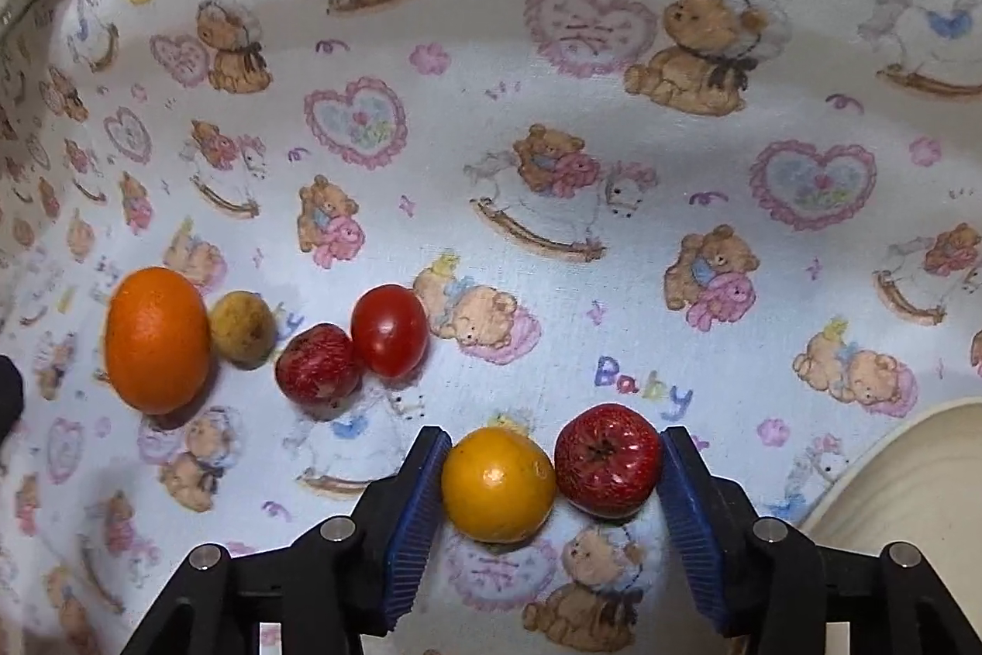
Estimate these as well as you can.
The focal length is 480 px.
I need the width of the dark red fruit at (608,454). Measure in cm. Looks like 2.6 cm.
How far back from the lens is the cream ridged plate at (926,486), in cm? 10.9 cm from the camera.
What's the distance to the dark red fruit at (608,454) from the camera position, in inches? That's 4.2 in.
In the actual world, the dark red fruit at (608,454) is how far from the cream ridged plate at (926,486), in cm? They're about 10.7 cm apart.
